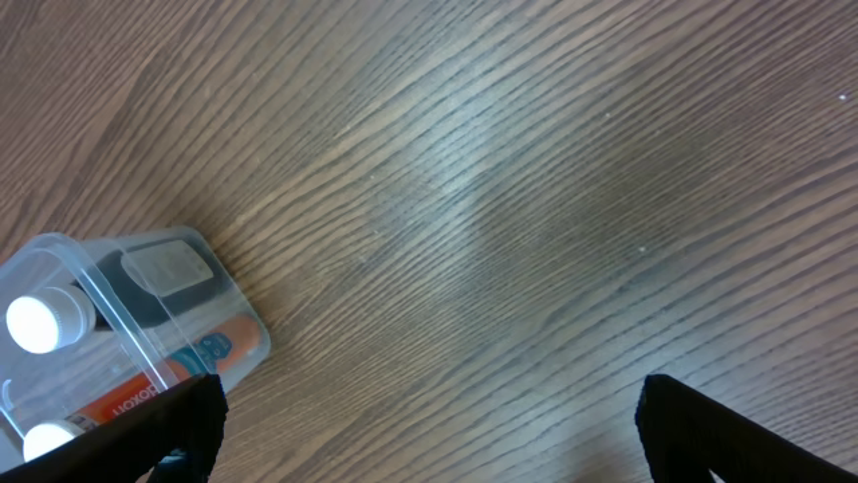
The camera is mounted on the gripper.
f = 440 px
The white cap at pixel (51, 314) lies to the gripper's left.
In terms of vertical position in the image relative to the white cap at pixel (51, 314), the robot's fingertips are further down.
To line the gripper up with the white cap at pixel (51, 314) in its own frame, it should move 7.0 in to the left and 1.8 in down.
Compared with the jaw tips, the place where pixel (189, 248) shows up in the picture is higher.
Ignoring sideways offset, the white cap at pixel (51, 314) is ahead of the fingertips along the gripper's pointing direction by 3.9 in.
